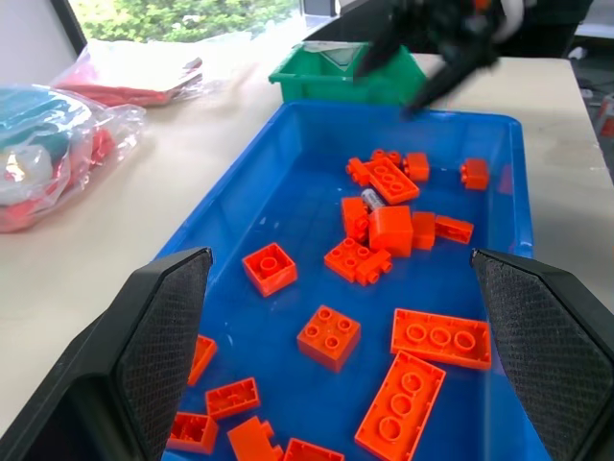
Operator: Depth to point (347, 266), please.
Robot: 28.3 cm
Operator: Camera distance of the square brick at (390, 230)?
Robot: 28.0 cm
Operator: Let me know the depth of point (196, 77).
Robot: 58.6 cm
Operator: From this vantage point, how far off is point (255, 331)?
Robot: 26.2 cm
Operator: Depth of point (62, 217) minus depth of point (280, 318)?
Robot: 12.7 cm
